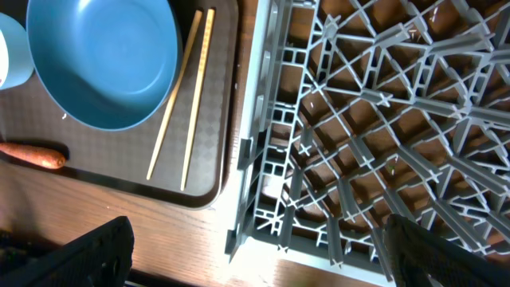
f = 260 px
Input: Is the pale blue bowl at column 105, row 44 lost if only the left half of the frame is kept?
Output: No.
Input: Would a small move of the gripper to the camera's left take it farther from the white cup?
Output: No.
